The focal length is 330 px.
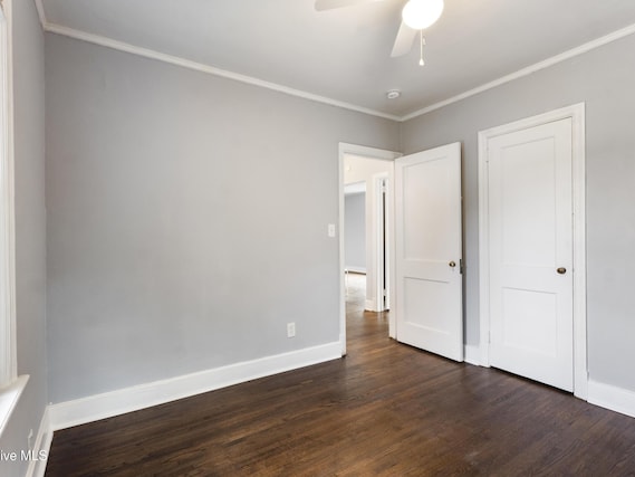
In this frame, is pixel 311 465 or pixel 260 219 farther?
pixel 260 219

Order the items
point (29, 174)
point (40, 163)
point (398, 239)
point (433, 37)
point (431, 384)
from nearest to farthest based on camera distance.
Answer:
point (29, 174), point (40, 163), point (433, 37), point (431, 384), point (398, 239)

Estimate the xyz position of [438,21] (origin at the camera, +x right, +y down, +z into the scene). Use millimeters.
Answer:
(769, -1390, 2157)

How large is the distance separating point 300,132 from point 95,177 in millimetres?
1768

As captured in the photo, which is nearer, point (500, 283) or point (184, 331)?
point (184, 331)

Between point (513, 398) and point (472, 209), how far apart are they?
1.65m

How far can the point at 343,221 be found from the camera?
136 inches

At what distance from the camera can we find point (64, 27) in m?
2.07

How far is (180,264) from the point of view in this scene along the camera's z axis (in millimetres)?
2506

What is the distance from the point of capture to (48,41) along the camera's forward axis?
6.72 feet

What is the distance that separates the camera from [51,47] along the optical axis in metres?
2.06

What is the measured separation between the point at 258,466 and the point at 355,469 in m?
0.52

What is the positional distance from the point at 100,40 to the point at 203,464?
2.76 m

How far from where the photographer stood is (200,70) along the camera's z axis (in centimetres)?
261

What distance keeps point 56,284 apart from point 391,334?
3.33 meters

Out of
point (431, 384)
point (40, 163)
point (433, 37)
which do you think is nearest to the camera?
point (40, 163)

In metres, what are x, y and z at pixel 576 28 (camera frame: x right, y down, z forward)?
(1.73, -1.41, 2.30)

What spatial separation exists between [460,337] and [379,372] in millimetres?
885

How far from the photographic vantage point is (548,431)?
84.0 inches

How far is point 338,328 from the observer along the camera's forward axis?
11.2 ft

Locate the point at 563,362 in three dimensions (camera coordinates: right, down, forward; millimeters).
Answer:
(1922, 973, 2681)

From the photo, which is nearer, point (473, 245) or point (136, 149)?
point (136, 149)

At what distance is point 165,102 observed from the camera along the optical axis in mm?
2458
